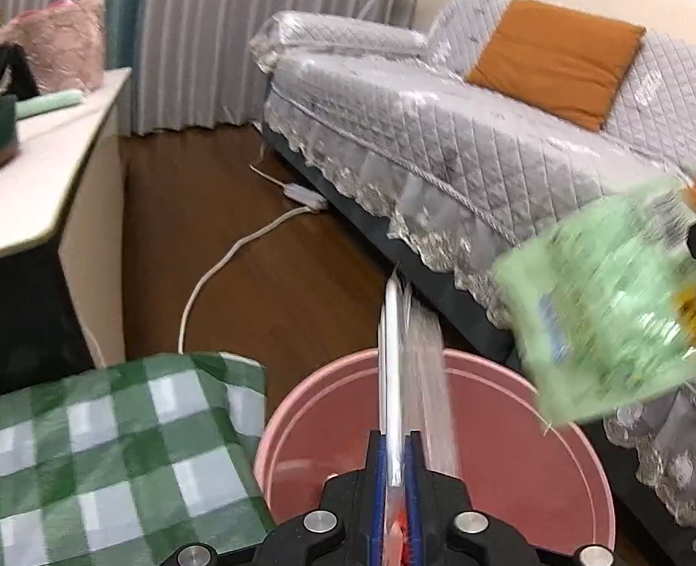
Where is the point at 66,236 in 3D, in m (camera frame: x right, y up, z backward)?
(-0.165, 0.033, -0.195)

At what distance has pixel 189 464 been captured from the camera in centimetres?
18.1

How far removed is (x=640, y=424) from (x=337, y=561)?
0.49 m

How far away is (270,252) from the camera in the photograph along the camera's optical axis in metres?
0.95

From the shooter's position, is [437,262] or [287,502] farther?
[437,262]

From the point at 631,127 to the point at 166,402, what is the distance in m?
1.21

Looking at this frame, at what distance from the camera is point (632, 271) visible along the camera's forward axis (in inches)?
6.01

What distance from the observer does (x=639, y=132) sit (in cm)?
84.5

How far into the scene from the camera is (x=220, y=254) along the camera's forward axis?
3.041 ft

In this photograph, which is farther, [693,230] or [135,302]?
[135,302]

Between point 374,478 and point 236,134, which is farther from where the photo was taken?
point 236,134

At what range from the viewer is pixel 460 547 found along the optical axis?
65 millimetres

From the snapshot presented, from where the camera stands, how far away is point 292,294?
2.720ft

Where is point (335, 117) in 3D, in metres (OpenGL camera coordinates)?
(-0.040, 0.417, -0.964)

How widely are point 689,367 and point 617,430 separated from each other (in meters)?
0.38

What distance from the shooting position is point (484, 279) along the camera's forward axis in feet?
1.97

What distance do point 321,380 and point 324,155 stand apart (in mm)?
859

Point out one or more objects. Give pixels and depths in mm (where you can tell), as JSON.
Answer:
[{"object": "packet", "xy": [614, 321], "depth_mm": 155}, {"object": "white cable", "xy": [205, 277]}, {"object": "green checked cloth", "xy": [67, 459], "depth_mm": 167}, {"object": "pink bin", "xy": [528, 472], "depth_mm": 299}, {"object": "grey quilted sofa", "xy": [528, 130], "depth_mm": 580}, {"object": "clear plastic wrapper", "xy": [396, 360]}]
